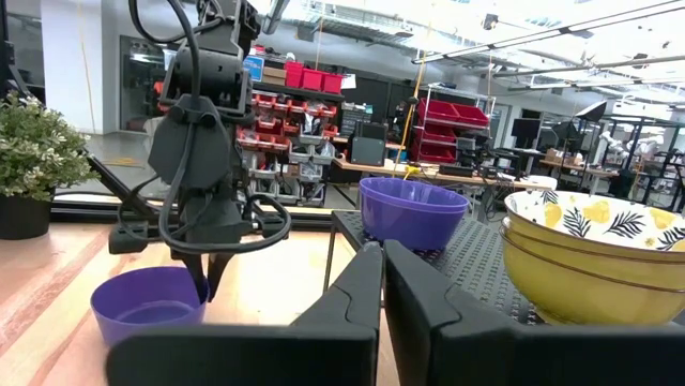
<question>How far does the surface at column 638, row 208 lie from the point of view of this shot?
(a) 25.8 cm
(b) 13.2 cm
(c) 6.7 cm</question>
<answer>(a)</answer>
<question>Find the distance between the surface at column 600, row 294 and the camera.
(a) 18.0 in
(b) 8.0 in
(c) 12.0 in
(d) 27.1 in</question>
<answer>(b)</answer>
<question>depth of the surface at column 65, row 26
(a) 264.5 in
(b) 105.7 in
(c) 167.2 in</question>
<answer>(c)</answer>
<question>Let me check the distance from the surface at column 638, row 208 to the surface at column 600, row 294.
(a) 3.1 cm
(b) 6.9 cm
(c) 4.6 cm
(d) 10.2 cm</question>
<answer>(d)</answer>
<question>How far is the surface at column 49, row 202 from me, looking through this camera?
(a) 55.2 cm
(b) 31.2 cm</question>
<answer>(a)</answer>
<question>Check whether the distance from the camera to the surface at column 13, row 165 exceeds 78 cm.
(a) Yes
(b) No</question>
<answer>(b)</answer>
